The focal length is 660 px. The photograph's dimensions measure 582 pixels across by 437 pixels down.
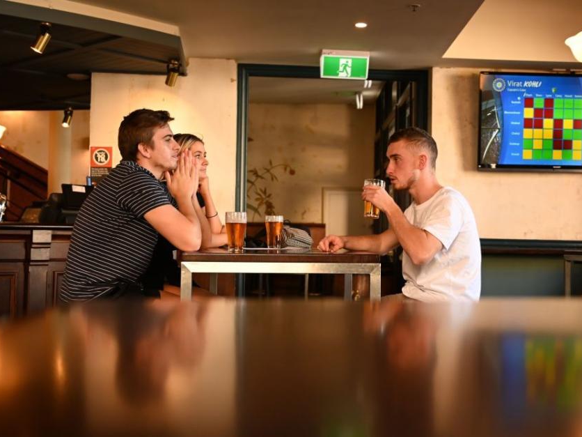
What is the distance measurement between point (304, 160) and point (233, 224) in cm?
751

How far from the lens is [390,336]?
0.28 m

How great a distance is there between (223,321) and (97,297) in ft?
7.28

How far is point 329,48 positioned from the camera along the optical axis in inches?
228

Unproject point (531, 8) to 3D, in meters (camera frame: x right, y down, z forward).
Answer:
(2.16, -1.89, 5.92)

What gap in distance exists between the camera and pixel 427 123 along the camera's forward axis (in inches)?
250

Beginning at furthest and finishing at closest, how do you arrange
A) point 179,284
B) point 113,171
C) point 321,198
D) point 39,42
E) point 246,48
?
point 321,198, point 246,48, point 39,42, point 179,284, point 113,171

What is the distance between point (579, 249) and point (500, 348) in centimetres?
640

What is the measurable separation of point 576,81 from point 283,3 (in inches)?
115

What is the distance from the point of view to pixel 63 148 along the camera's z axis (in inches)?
397

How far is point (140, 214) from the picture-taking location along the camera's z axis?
2.46m

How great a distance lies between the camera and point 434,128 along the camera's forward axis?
6.16m

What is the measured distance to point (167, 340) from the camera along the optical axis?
0.25m

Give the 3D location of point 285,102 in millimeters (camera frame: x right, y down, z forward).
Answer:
(-89, -1740, 9947)

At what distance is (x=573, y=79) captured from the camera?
5925 mm

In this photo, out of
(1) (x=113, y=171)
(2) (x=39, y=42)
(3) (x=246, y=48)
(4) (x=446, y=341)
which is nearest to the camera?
(4) (x=446, y=341)

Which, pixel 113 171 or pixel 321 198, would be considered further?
pixel 321 198

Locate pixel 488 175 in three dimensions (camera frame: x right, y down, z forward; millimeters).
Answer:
(1833, -401, 6120)

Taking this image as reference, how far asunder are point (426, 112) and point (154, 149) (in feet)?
13.4

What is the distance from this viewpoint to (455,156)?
242 inches

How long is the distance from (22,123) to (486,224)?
24.3 feet

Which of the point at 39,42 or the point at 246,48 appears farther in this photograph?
the point at 246,48

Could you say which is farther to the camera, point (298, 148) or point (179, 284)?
point (298, 148)
